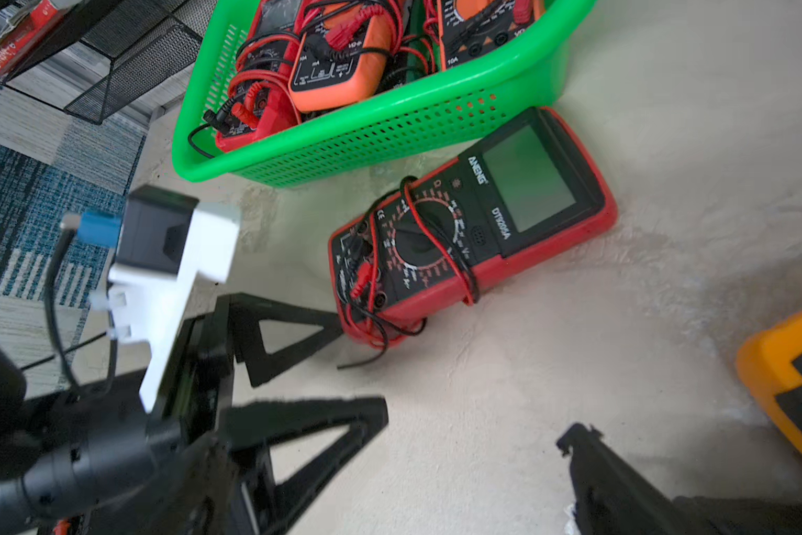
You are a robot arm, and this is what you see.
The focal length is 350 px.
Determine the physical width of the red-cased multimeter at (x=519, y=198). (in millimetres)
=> 83
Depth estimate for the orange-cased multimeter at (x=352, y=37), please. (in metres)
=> 0.267
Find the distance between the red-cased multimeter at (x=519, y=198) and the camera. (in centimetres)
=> 21.1
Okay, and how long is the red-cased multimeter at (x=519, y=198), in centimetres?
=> 18.2
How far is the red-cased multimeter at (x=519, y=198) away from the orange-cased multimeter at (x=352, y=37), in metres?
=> 0.171
